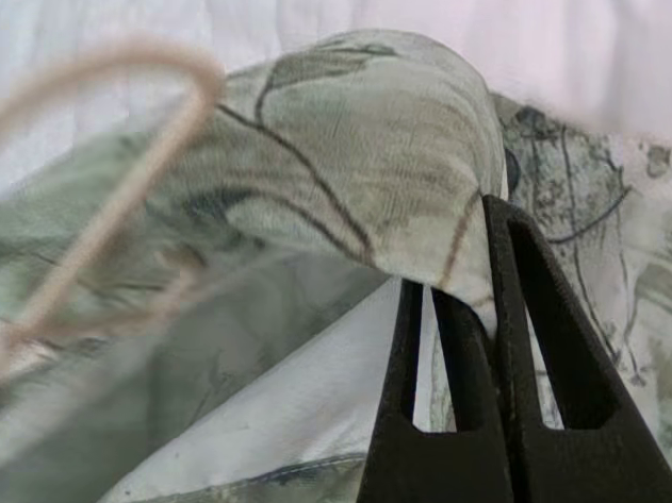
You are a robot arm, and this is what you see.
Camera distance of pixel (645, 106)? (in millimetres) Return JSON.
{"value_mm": 216}
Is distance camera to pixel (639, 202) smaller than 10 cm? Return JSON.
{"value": false}
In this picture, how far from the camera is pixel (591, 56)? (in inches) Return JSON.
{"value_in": 8.9}
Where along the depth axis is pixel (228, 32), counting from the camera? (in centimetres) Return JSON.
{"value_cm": 37.5}
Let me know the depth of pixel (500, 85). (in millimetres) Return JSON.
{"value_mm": 251}
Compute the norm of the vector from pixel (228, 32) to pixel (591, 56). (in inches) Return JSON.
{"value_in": 8.5}
